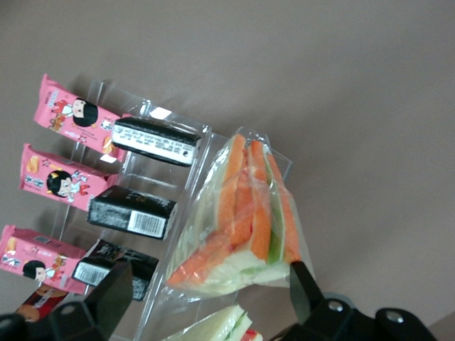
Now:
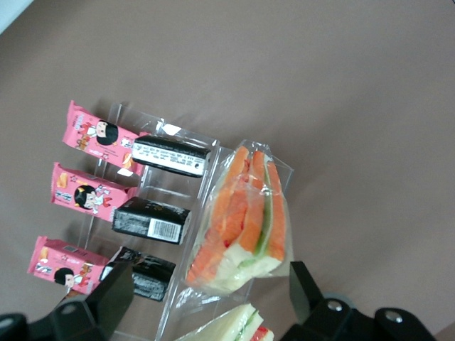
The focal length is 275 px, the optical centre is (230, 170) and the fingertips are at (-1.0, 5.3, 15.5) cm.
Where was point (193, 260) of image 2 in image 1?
[182, 261]
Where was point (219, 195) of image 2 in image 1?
[222, 191]
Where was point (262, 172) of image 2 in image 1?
[263, 165]
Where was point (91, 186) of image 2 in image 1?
[66, 172]
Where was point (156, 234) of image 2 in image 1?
[138, 228]
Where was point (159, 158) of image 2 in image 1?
[143, 143]
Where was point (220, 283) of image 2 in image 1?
[209, 286]
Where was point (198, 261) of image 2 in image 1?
[190, 263]
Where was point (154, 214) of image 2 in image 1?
[136, 206]
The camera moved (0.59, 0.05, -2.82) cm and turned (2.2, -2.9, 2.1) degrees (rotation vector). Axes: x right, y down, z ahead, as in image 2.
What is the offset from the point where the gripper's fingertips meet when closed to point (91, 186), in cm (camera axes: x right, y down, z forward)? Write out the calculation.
In image 1: (66, 172)
Lens distortion: small
Without the rotation = (66, 172) rotated by (-2.2, 2.9, -2.1) degrees = (84, 188)
Parallax in x = 84 - 91 = -7 px, too small to triangulate
Estimated depth ≈ 35.8 cm
Right of the camera ≈ -18.3 cm
Down from the camera ≈ 2.1 cm
Offset = (right, down, depth) - fingertips = (-18.3, 2.1, 35.8) - (-1.0, 5.3, 15.5) = (-17.3, -3.2, 20.3) cm
Between the fingers? no
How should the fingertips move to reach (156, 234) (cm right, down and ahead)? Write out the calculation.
In image 1: (138, 228)
Lens distortion: small
Without the rotation = (138, 228) rotated by (-2.2, 2.9, -2.1) degrees = (155, 241)
Parallax in y = 241 - 234 = 7 px, too small to triangulate
Estimated depth ≈ 28.7 cm
Right of the camera = (x - centre x) * depth / focal length = (156 - 230) * 28.7 / 275 = -7.7 cm
Down from the camera = (y - centre y) * depth / focal length = (234 - 170) * 28.7 / 275 = 6.7 cm
Offset = (right, down, depth) - fingertips = (-7.7, 6.7, 28.7) - (-1.0, 5.3, 15.5) = (-6.7, 1.4, 13.2) cm
Between the fingers? no
